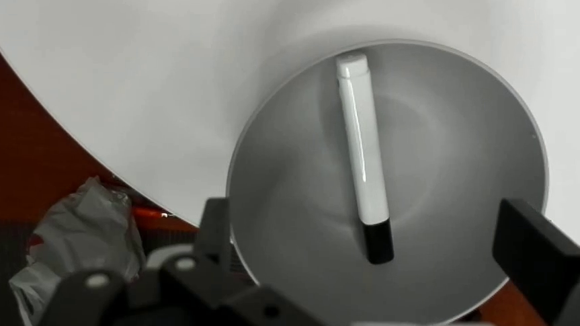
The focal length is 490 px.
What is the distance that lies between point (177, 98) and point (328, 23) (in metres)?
0.10

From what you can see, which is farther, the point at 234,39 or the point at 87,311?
the point at 234,39

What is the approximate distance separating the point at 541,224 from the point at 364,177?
13.9 centimetres

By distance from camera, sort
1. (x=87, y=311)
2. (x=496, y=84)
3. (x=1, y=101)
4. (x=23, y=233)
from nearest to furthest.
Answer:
1. (x=87, y=311)
2. (x=496, y=84)
3. (x=1, y=101)
4. (x=23, y=233)

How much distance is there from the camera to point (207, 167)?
325 millimetres

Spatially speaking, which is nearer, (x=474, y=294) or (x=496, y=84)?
(x=496, y=84)

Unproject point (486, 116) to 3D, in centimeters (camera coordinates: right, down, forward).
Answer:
(11.5, -2.7, 29.5)

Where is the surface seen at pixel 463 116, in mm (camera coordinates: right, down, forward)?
(106, -28, 306)

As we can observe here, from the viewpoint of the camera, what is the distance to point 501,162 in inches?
11.96

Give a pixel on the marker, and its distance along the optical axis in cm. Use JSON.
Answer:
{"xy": [365, 146], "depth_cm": 26.4}

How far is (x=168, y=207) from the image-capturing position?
0.33m

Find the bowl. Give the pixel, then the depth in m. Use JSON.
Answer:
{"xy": [466, 179], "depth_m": 0.322}

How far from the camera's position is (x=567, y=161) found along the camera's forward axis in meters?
0.34

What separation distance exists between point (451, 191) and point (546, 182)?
6.0 cm

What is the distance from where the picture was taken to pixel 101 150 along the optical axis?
316mm

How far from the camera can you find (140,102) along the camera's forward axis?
30.8 cm

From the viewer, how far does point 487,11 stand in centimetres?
30.0

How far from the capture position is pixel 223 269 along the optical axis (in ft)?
0.39

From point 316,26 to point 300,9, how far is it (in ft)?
0.05
